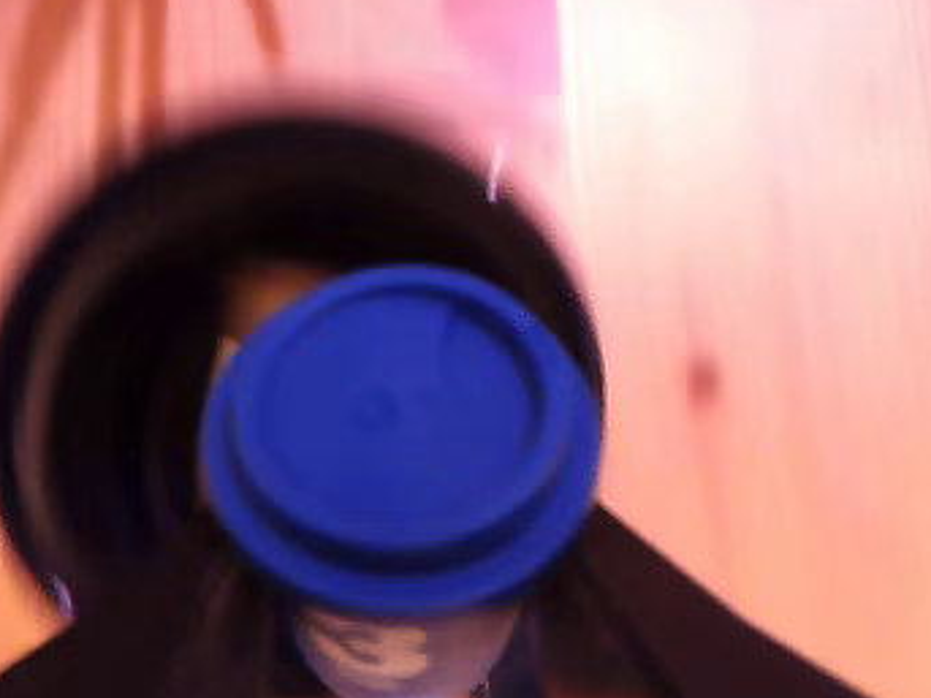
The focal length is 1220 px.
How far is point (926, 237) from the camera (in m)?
0.267
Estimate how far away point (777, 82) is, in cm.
27.6
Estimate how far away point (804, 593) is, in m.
0.248
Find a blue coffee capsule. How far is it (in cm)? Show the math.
Location: (403, 430)
Edges: (264, 570), (580, 374)
Size in pixels = sqrt((580 - 264)**2 + (570 - 374)**2) = 372 px
Real size ~ 3.3 cm
Depth = focal length * real size / size in pixels = 1220 * 3.3 / 372 = 10.8 cm
